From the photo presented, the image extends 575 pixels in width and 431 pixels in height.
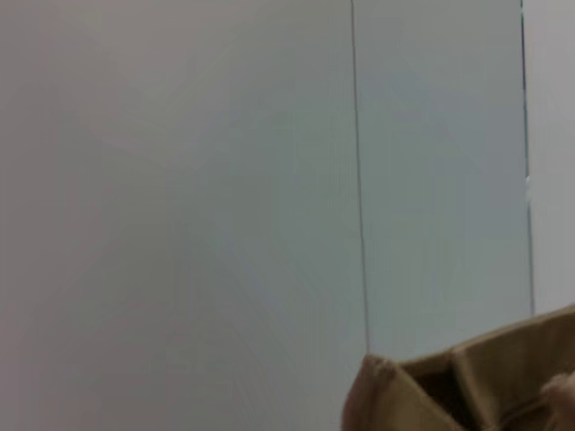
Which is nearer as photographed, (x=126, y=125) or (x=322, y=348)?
(x=126, y=125)

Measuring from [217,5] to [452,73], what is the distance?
36.1 centimetres

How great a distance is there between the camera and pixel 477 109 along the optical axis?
810mm

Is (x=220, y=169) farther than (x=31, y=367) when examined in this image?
Yes

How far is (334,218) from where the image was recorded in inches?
24.81

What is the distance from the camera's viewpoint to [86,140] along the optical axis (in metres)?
0.455

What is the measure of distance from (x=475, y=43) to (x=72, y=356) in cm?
63.2

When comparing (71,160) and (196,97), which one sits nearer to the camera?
(71,160)

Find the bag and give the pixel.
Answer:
(441,409)

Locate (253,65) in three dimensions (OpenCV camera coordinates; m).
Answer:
(-0.031, -0.138, 0.558)

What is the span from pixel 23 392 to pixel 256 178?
26.1 centimetres

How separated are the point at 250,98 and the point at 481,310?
1.518 feet

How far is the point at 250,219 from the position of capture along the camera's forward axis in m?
0.557

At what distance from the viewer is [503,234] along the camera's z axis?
859mm

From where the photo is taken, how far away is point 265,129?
22.34 inches

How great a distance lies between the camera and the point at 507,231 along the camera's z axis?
867 mm

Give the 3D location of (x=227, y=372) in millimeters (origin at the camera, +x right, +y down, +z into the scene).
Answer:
(-54, 142, 543)

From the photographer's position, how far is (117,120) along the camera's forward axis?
471mm
